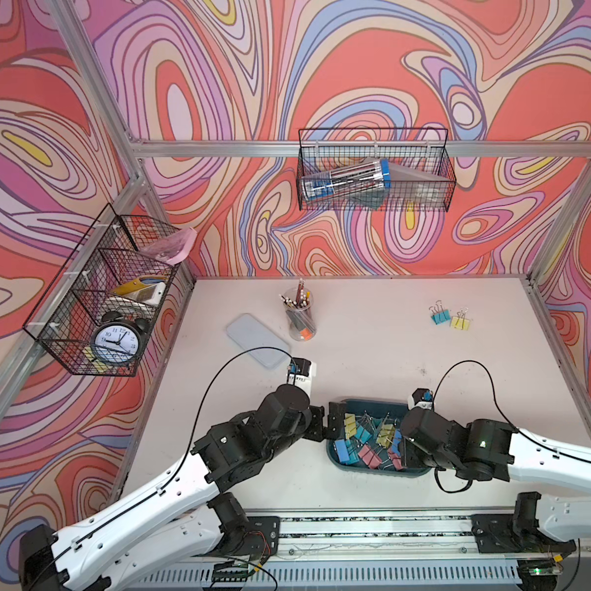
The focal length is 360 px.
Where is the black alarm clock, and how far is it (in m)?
(117, 342), 0.687 m
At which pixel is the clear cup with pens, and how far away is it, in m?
(297, 305), 0.948 m
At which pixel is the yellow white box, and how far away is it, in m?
(150, 289), 0.756 m
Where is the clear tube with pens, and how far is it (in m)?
(368, 177), 0.797 m
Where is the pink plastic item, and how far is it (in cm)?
(173, 248), 78.6 cm
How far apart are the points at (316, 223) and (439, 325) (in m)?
0.485
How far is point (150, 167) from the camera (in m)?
0.954
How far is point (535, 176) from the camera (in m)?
0.997
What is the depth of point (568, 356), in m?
1.084
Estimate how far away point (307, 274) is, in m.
1.257
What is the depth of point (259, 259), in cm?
120.7
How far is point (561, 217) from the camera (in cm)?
107.6
